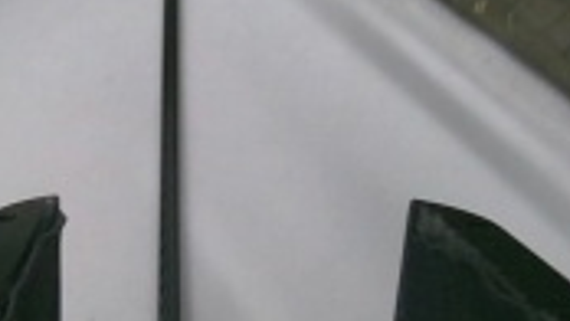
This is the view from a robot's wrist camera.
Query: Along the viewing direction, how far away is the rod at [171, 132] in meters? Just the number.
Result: 0.189
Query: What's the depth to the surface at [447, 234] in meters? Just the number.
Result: 0.093
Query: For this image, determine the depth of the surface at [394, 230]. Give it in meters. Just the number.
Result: 0.175
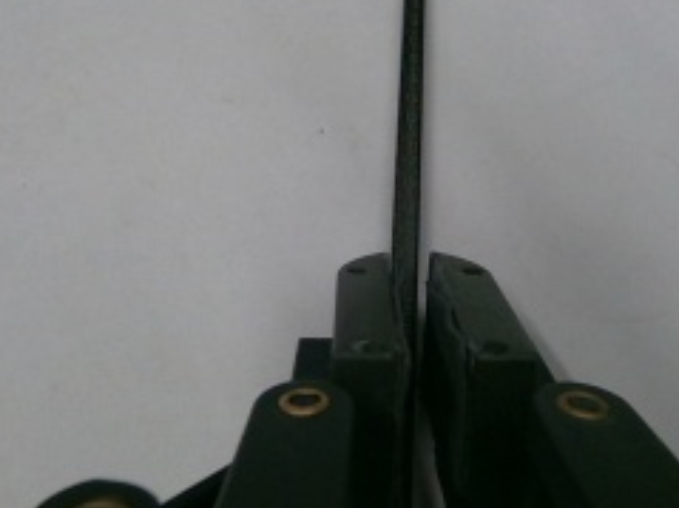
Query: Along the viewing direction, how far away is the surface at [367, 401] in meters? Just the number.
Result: 0.073
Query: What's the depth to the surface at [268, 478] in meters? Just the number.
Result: 0.057
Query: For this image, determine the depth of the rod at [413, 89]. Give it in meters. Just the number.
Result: 0.132
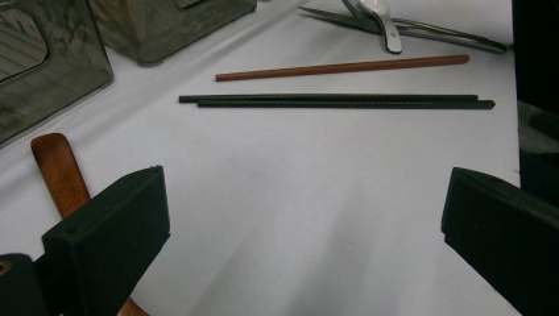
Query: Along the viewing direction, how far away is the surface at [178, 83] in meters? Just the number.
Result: 0.207
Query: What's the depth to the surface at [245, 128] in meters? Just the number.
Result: 0.187
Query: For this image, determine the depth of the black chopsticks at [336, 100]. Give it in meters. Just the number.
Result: 0.215
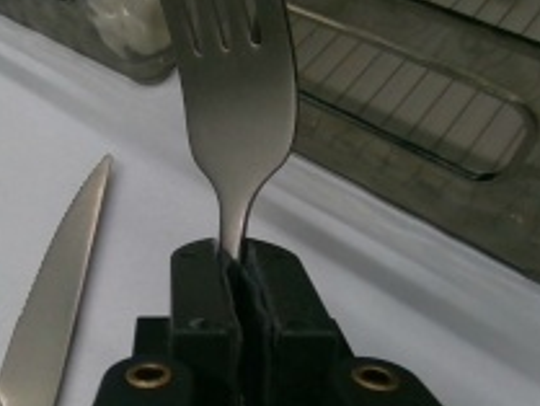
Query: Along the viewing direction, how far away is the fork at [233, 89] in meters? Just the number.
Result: 0.097
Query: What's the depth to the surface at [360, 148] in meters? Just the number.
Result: 0.192
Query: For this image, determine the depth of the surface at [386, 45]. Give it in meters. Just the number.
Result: 0.159
